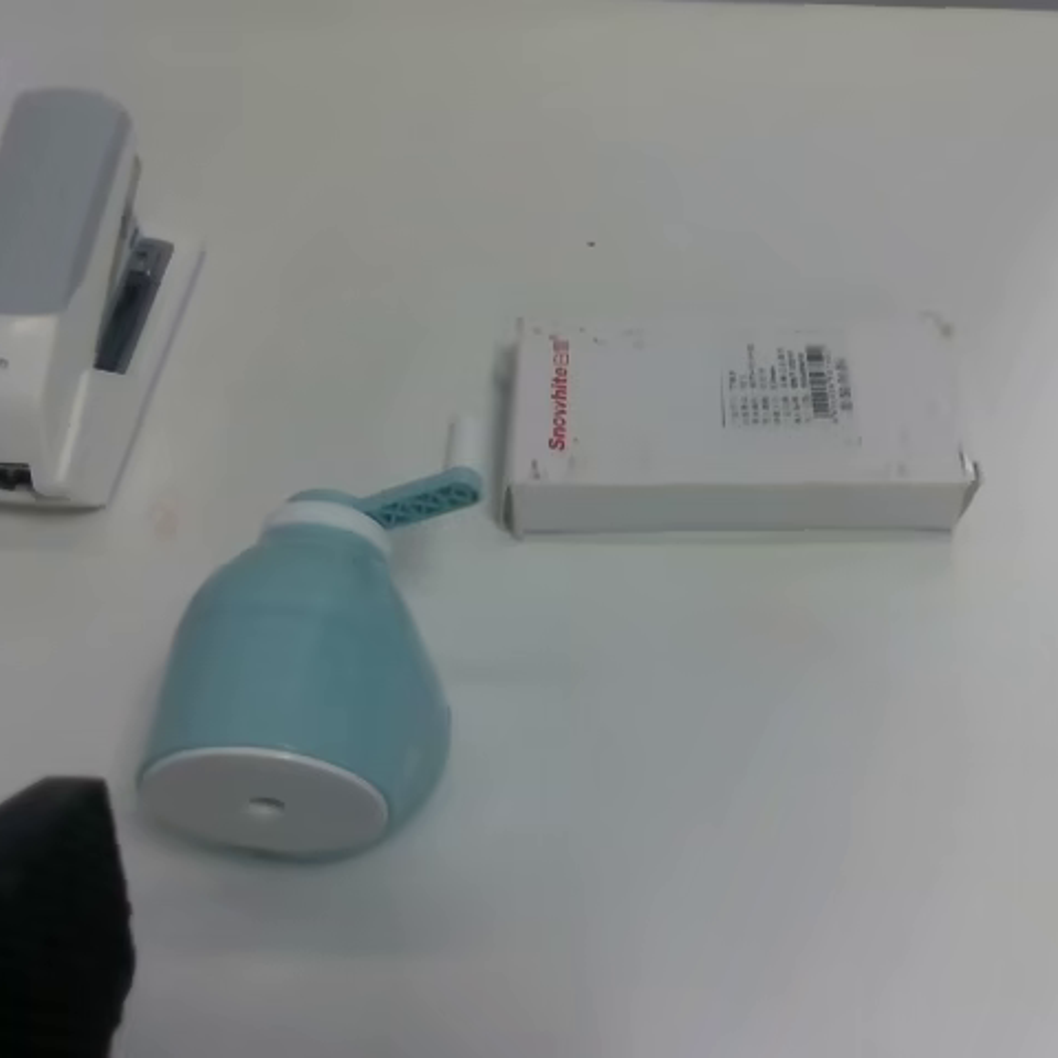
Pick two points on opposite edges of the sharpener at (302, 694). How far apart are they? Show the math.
Physical span ≈ 10.0 cm
Opposite edges: (282, 857), (329, 489)
Apparent span = √((329 - 282)² + (857 - 489)²) = 371 px
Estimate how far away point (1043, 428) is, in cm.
48.2
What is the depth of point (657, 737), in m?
0.41
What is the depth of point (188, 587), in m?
0.44
